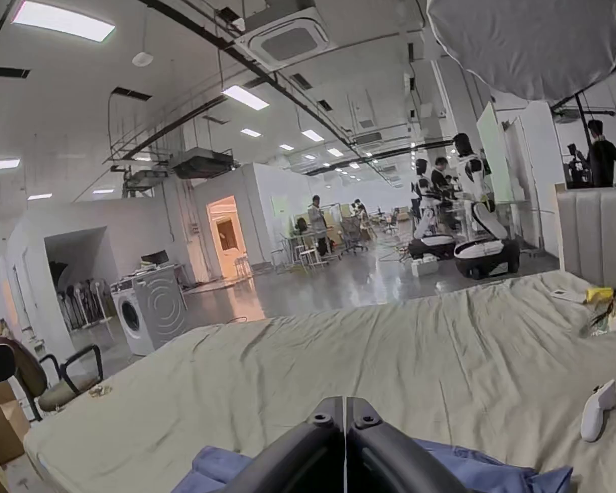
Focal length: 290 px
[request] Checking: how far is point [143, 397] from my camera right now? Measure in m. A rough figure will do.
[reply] Roughly 0.76 m
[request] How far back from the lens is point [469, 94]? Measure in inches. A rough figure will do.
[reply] Roughly 193 in
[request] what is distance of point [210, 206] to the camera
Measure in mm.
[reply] Roughly 8017 mm
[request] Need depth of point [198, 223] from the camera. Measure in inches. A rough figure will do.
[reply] Roughly 320 in
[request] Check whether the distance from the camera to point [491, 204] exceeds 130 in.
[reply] No
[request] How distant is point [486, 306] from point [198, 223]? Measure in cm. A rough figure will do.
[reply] Roughly 829 cm
